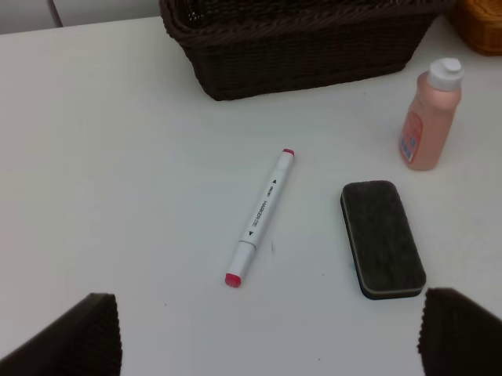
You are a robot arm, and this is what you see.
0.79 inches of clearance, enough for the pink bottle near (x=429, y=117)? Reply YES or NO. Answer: NO
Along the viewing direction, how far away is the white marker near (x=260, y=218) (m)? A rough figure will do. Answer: The camera is 0.45 metres from the white marker near (x=260, y=218).
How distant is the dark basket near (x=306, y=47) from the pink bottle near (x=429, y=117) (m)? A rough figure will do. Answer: Looks like 0.15 metres.
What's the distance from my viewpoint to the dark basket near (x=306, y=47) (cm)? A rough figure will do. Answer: Estimated at 50 centimetres.
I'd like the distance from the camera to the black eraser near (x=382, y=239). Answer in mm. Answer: It's 423 millimetres away.
